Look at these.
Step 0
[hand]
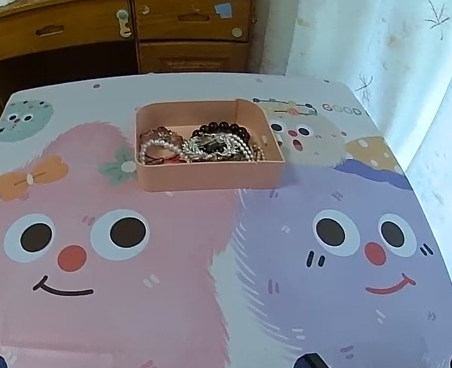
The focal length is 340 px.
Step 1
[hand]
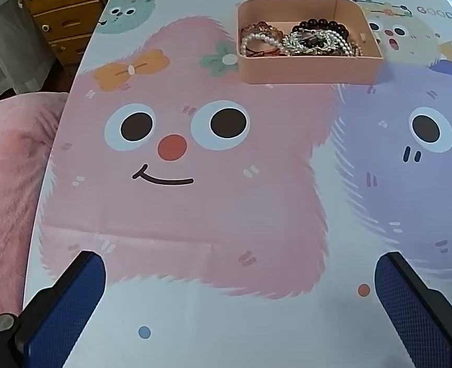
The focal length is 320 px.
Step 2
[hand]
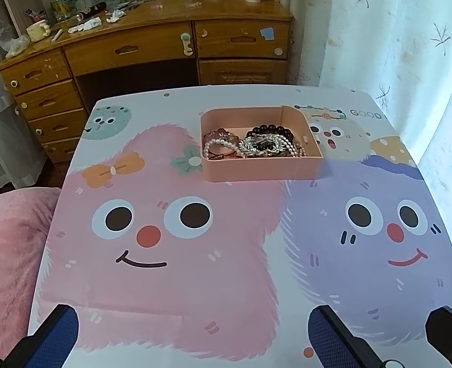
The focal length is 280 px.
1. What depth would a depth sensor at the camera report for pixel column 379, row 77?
Around 55.4 cm.
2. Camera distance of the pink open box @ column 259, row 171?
Around 40.2 cm.
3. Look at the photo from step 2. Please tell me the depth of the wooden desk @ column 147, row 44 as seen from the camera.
Around 87.5 cm.
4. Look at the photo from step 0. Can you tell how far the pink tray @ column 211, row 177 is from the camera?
Around 40.9 cm.
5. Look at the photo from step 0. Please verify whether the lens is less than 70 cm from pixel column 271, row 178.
Yes.
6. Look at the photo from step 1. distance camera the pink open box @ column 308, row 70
Around 35.9 cm.
